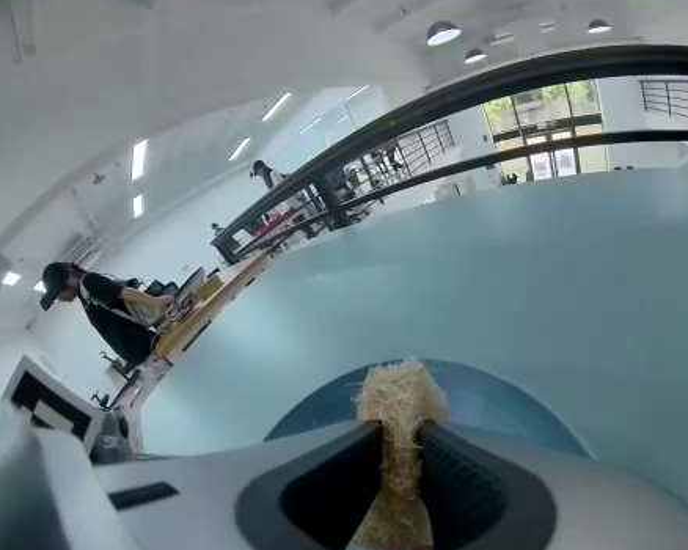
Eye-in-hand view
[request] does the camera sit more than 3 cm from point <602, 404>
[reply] Yes.
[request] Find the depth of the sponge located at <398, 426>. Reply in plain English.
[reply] 9.0 cm, roughly.
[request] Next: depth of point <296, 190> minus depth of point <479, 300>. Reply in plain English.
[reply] by 94.9 cm
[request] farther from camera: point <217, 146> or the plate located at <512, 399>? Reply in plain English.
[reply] Point <217, 146> is more distant.
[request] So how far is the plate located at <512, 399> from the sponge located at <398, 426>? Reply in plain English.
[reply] roughly 7.7 cm
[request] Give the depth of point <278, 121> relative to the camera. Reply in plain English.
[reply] 527.1 cm or so.
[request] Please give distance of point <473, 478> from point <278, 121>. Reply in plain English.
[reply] Approximately 662.3 cm.
